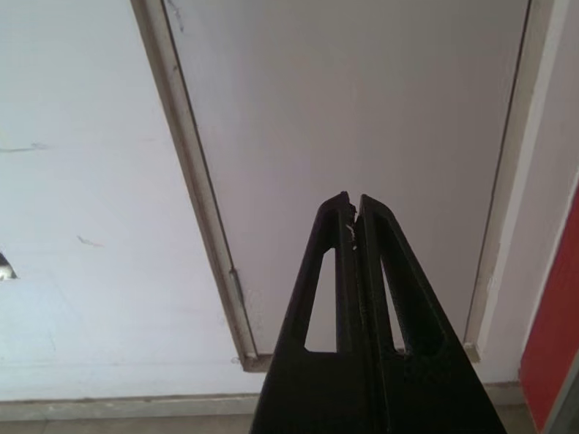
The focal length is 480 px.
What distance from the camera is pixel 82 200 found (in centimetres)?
85.3

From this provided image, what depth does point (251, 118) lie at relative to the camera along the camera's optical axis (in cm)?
76.9

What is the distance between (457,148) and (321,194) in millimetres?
241

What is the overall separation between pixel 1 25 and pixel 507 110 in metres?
0.75

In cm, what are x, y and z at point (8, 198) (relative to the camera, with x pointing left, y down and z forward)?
(49.6, -3.2, 86.2)

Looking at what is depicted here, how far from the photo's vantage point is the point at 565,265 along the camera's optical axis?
0.82 metres

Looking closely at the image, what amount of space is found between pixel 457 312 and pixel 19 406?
115.5 centimetres

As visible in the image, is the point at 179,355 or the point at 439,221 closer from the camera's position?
the point at 439,221

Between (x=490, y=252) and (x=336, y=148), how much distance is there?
384 mm

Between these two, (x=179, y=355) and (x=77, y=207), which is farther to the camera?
(x=179, y=355)

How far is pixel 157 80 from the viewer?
71.2 cm

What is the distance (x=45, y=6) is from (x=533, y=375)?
3.620 ft

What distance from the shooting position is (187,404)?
1.22m

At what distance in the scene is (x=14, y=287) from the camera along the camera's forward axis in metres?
1.00

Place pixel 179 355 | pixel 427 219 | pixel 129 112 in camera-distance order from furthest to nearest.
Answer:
pixel 179 355 > pixel 427 219 > pixel 129 112

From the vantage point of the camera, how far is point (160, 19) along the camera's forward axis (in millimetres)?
685

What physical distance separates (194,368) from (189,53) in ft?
2.47

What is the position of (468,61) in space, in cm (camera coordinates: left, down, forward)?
(-26.4, -22.9, 69.5)

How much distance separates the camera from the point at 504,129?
75.7 cm

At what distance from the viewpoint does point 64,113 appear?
2.464 feet

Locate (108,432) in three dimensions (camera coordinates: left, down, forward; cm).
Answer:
(47.0, 56.4, 123.9)

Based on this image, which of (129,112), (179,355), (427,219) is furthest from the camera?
(179,355)
